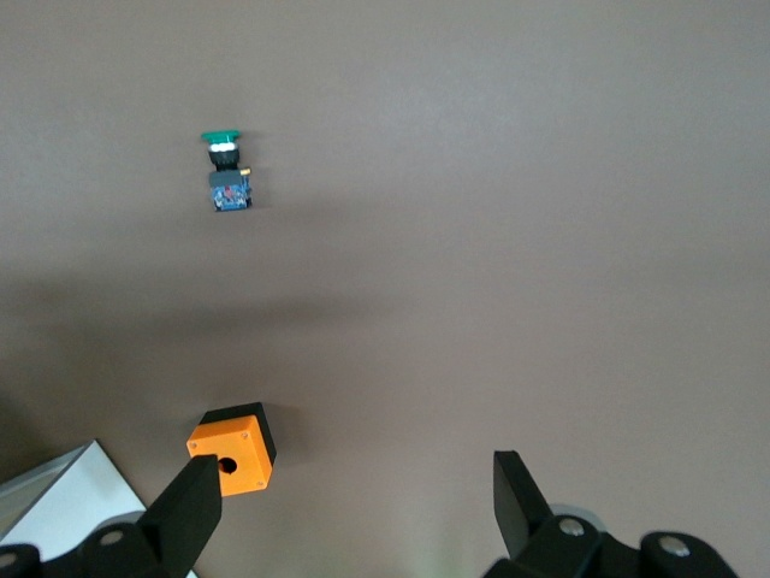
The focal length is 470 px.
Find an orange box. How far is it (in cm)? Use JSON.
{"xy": [235, 448], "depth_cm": 51.2}
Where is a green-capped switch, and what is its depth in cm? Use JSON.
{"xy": [225, 172], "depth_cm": 46.6}
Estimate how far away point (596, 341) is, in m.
0.564
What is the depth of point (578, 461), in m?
0.612
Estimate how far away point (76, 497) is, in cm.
50.5
